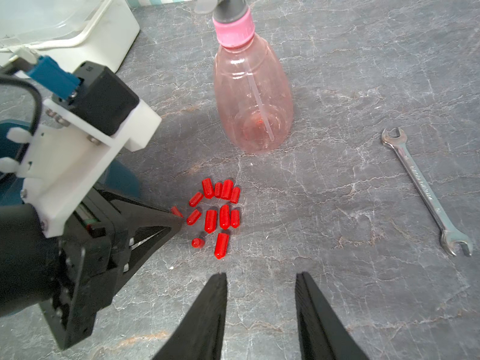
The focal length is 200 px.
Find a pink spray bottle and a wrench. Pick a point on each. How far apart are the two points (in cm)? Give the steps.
Pink spray bottle: at (251, 83), depth ≈ 18.2 cm
Wrench: at (451, 236), depth ≈ 18.6 cm
Difference across the image ≈ 22.7 cm
Depth difference = 18.6 - 18.2 = 0.4 cm
Total distance = sqrt(difference across the image^2 + depth difference^2) = sqrt(22.7^2 + 0.4^2) = 22.7 cm
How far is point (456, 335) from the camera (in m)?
0.163
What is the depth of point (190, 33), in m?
0.396
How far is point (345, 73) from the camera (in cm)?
29.2
